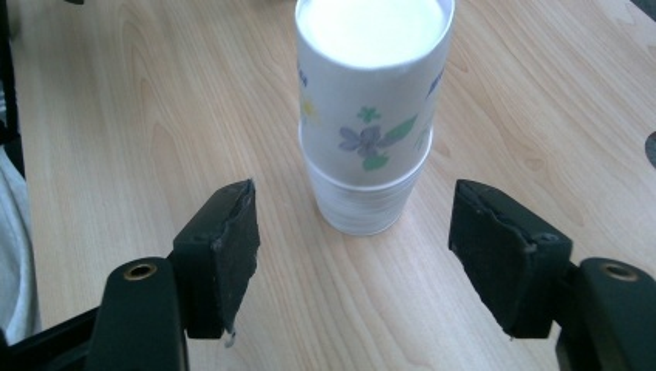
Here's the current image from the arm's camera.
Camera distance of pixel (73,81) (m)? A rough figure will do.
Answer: 0.34
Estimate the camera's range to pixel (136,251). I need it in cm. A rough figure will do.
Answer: 27
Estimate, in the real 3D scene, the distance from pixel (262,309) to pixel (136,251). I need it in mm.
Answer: 116
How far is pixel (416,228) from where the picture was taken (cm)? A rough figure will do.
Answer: 26
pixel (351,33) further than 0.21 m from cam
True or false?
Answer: False
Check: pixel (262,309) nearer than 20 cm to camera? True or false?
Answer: False
